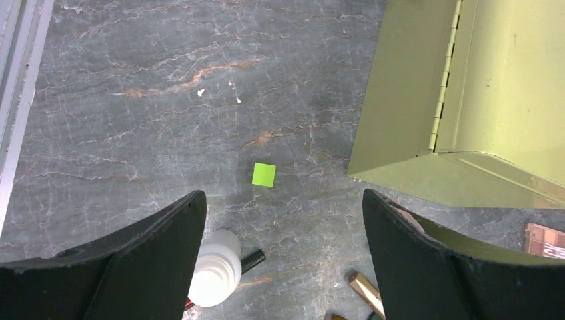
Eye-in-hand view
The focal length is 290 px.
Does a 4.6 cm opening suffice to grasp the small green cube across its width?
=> yes
